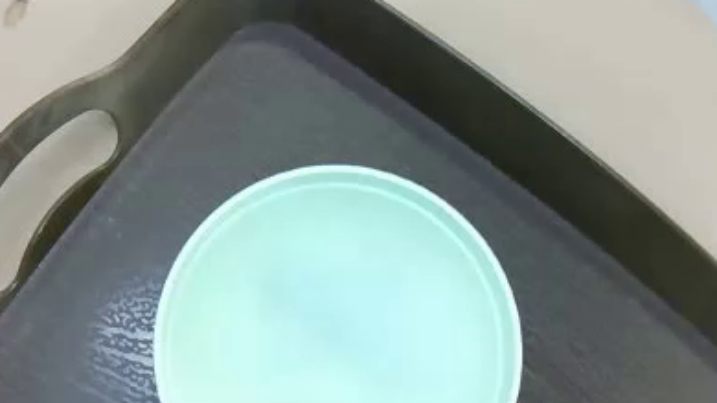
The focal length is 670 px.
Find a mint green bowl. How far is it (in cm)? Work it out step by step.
Pixel: (339, 332)
Edge pixels: (155, 352), (521, 352)
Apparent size = 521 - 155 = 366 px
True size: about 11.2 cm
Distance from the camera = focal length * true size / apparent size = 670 * 11.2 / 366 = 20.5 cm
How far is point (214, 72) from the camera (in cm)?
26.2
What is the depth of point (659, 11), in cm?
30.2
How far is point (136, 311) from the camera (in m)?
0.243
